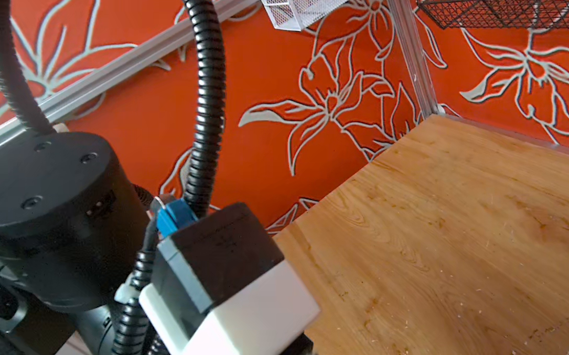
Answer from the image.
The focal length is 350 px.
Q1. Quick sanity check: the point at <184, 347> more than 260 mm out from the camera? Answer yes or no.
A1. no

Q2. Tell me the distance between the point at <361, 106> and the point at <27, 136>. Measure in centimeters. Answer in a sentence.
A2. The direct distance between the point at <361, 106> and the point at <27, 136> works out to 74.3 cm.

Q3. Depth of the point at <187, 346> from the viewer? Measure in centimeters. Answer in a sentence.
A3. The depth of the point at <187, 346> is 11.4 cm.

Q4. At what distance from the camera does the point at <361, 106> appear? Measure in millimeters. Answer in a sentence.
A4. The camera is separated from the point at <361, 106> by 848 mm.

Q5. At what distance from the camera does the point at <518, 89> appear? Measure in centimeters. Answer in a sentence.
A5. The estimated depth of the point at <518, 89> from the camera is 61.3 cm.

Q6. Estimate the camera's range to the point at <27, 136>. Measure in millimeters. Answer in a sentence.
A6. The depth of the point at <27, 136> is 189 mm.

